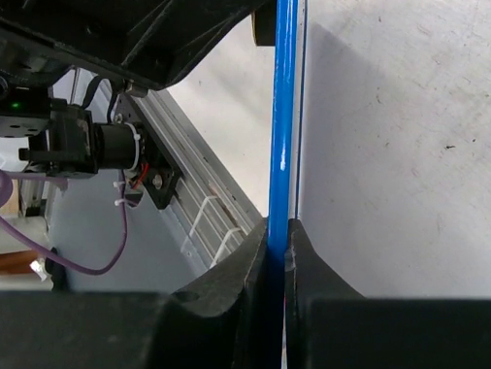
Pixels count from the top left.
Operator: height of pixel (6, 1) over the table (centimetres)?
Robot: Its height is 21.4 cm.
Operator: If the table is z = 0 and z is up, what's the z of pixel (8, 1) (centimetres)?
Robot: Its height is 21.4 cm.
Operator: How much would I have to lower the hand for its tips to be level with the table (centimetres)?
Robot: The drop is 14.0 cm.
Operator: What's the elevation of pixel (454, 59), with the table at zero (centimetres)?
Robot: It's 0.0 cm up.
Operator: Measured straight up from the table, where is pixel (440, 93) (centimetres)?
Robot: Its height is 0.0 cm.
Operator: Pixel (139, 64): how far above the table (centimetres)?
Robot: Its height is 16.7 cm.
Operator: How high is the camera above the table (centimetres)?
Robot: It's 24.3 cm up.
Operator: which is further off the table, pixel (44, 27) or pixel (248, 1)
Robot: Pixel (44, 27) is higher.
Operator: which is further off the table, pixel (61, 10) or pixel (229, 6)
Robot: It's pixel (61, 10).
